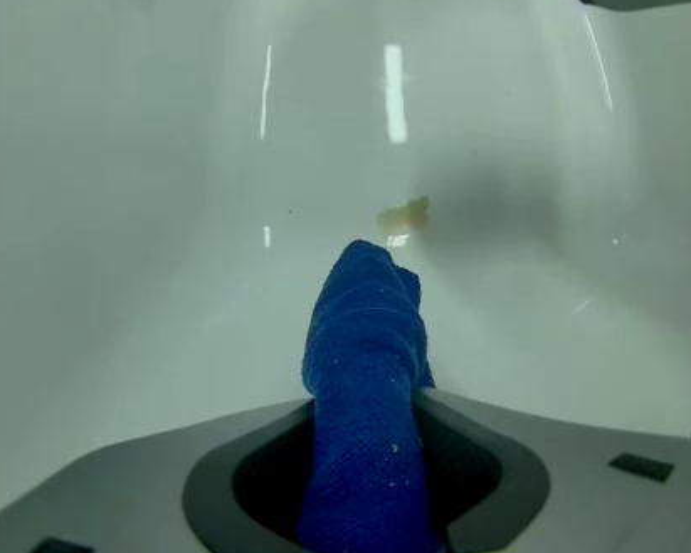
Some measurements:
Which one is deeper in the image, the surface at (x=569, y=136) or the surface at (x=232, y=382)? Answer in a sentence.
Between the surface at (x=232, y=382) and the surface at (x=569, y=136), the greater distance from the camera belongs to the surface at (x=569, y=136).
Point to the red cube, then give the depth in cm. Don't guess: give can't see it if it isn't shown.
can't see it
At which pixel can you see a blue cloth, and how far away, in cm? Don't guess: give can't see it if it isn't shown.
(x=365, y=367), 9 cm
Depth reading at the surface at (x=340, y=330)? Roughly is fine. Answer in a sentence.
From the look of it, the surface at (x=340, y=330) is 10 cm from the camera.
